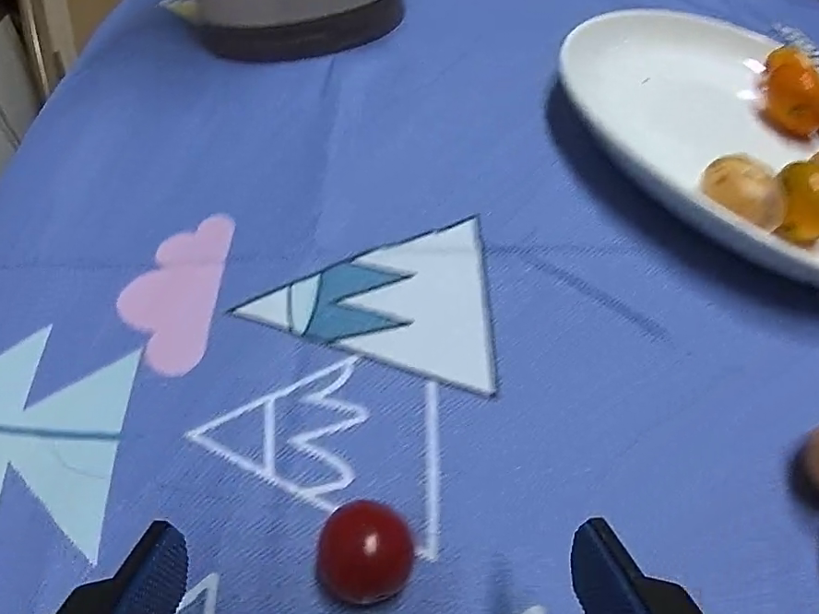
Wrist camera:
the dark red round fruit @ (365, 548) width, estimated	28 millimeters
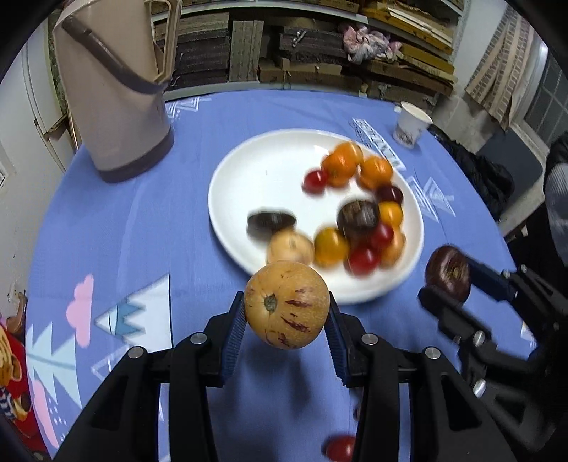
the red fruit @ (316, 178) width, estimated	28 millimeters
